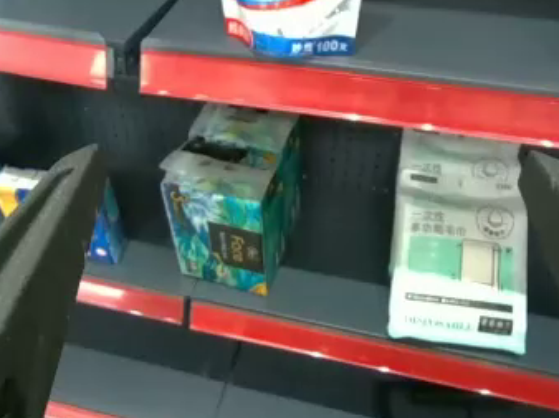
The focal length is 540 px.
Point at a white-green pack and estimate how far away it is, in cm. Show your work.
Pixel: (458, 251)
Endpoints: (395, 239), (525, 244)
Apparent span = sqrt((525 - 395)**2 + (244 - 239)**2) = 130 px
True span ~ 16.6 cm
Depth = focal length * true span / apparent span = 540 * 16.6 / 130 = 69.0 cm
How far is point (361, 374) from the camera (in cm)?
100.2
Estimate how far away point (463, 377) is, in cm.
67.6
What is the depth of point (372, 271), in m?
0.763
